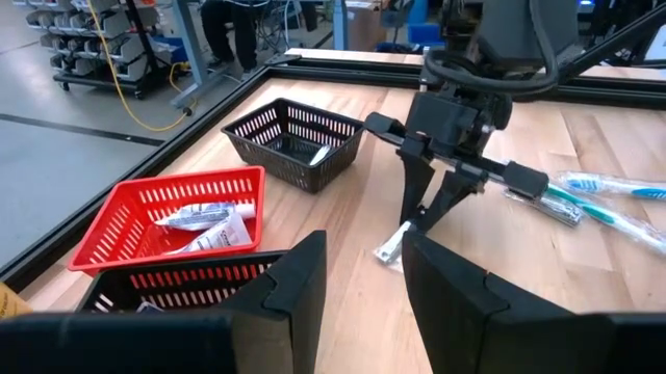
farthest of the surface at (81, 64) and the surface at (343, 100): the surface at (81, 64)
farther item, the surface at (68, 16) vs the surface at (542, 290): the surface at (68, 16)
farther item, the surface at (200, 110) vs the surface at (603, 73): the surface at (200, 110)
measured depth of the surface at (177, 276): 11 inches
